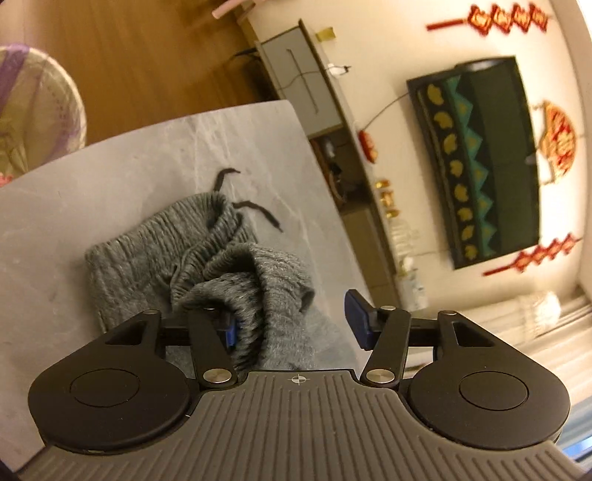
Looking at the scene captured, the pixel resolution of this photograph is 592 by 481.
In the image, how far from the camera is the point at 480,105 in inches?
53.37

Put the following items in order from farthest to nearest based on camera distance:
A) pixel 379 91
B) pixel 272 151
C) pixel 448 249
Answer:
pixel 448 249 → pixel 379 91 → pixel 272 151

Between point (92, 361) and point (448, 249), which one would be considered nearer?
point (92, 361)

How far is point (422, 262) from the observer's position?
210.6 centimetres

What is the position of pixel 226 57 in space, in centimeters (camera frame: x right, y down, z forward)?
(-44.0, -103.2, 132.8)

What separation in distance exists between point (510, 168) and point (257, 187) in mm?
1922

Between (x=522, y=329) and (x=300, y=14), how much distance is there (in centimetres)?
294.3

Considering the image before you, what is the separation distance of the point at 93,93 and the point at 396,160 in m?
1.759

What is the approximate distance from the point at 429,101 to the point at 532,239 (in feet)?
4.577

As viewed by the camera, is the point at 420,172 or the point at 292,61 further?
the point at 420,172

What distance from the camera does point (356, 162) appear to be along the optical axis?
5.918 feet

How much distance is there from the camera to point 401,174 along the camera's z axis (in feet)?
5.970

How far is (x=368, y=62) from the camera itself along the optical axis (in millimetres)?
1525

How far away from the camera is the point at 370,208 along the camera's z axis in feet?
5.342

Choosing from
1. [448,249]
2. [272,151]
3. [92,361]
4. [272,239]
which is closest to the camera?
[92,361]

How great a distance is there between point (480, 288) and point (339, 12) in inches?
97.53

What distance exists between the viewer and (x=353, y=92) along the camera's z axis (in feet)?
5.399

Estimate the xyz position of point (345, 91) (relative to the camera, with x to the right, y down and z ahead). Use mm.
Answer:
(282, -951, 1653)

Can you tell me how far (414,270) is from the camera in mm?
2125

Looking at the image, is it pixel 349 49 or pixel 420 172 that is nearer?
pixel 349 49

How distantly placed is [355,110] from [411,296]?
1.533m

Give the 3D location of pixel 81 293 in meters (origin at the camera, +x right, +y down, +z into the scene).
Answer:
(-0.131, 0.034, 0.123)

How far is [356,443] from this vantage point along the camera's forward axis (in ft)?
0.144
